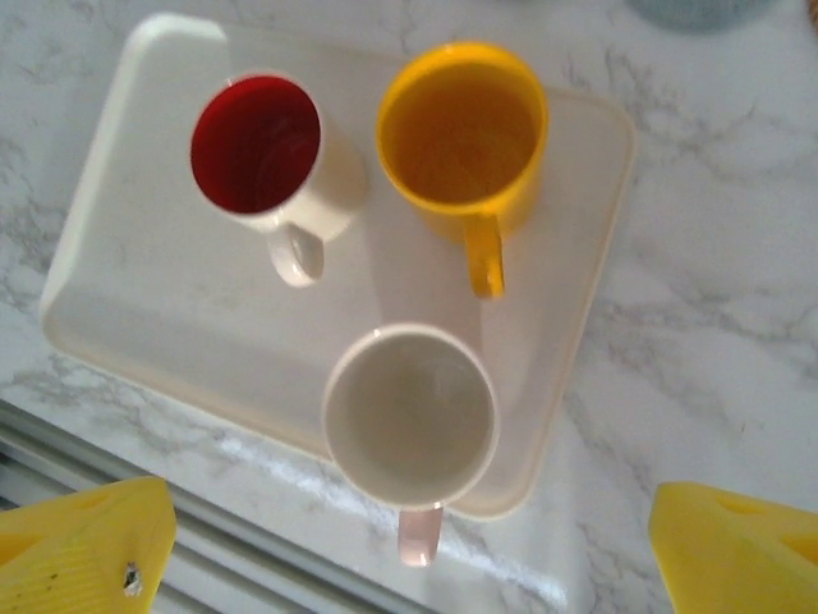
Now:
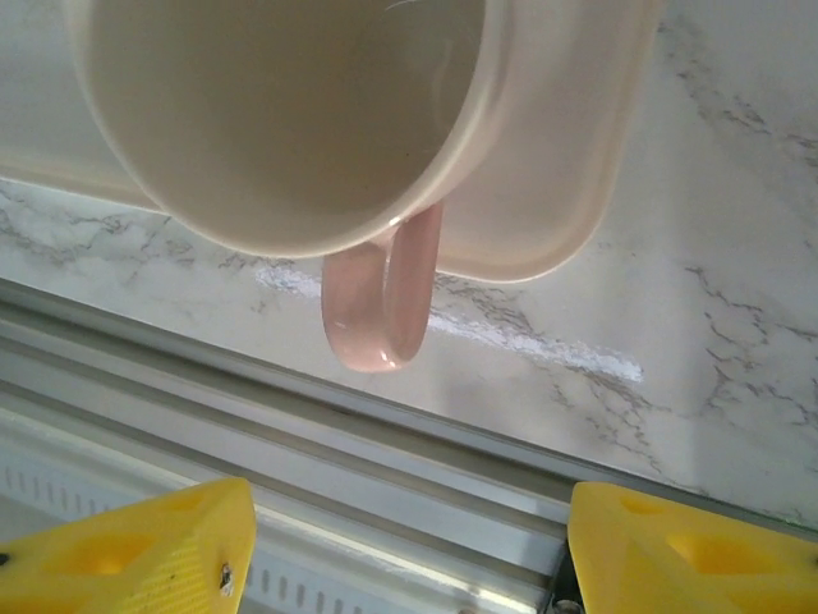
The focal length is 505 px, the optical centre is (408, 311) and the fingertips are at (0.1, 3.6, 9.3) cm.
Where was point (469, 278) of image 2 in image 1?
[453, 511]
